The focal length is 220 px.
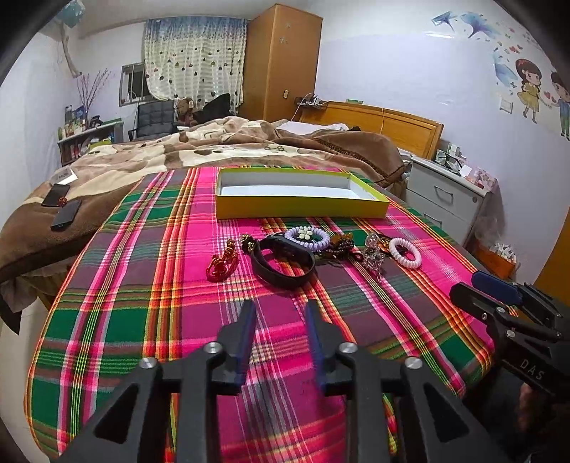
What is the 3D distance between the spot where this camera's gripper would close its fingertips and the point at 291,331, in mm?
41

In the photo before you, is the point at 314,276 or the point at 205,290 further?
the point at 314,276

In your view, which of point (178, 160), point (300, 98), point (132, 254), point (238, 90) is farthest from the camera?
point (238, 90)

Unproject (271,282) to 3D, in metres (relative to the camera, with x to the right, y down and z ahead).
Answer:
(-0.010, 0.031, 0.197)

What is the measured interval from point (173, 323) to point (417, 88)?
1.789 meters

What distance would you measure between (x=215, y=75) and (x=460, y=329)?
9.931 feet

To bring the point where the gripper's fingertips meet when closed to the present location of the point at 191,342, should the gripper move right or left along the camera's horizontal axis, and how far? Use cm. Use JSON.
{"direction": "left", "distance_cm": 6.6}

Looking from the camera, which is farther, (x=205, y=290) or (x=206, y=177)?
(x=206, y=177)

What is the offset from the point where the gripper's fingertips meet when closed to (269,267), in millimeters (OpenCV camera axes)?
(-12, -18, 67)

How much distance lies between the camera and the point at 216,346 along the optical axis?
3.00 inches

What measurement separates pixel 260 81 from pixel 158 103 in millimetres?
1182

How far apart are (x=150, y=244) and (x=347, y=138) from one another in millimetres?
1106

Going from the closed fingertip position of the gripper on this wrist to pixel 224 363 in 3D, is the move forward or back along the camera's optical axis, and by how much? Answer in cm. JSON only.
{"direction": "back", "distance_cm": 5.8}

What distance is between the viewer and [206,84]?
6.546 ft

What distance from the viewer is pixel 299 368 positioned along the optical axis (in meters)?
0.134

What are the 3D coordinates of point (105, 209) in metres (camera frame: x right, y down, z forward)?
(-0.455, -0.102, 0.422)

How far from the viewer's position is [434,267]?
25.1cm

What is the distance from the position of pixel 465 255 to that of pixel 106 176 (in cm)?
101.1

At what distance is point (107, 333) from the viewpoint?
125 millimetres

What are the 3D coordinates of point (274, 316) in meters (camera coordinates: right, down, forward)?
(-0.006, 0.054, 0.171)

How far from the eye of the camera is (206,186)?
394mm

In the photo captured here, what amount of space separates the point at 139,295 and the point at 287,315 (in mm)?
134

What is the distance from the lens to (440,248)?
0.979ft

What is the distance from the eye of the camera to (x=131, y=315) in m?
0.146

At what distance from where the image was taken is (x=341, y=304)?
0.617ft

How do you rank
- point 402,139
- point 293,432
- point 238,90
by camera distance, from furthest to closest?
point 238,90 > point 402,139 > point 293,432

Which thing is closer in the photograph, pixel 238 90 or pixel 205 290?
pixel 205 290
